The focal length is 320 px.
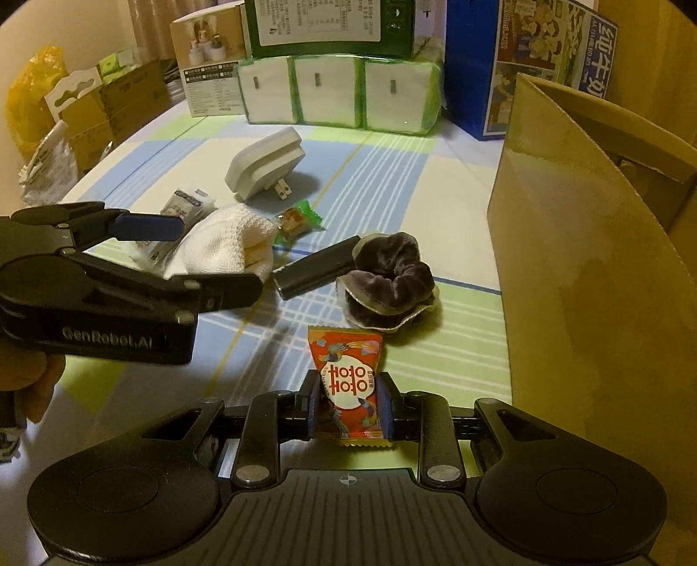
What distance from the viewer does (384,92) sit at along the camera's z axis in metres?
0.312

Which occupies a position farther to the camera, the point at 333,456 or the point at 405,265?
the point at 405,265

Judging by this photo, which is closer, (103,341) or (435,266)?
(103,341)

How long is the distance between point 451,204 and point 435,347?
142mm

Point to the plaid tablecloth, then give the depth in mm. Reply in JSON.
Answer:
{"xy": [384, 174], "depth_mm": 296}

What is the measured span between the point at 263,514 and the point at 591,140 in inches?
5.76

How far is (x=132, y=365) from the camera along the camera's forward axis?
7.21 inches

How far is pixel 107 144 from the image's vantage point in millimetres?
808

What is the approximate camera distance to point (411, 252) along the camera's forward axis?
18.9cm

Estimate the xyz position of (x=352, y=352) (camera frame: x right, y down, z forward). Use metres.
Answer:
(0.002, 0.024, 0.150)

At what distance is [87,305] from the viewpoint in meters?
0.081

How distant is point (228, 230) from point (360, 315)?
0.094m

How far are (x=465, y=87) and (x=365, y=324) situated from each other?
33.2 cm

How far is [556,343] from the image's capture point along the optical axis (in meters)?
0.117

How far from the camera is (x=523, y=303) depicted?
0.529 feet

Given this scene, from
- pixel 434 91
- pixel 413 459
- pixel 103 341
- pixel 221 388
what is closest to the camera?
pixel 103 341

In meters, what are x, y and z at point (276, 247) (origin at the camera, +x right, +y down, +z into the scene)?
(-0.054, -0.041, 0.242)

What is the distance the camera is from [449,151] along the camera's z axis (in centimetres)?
32.5
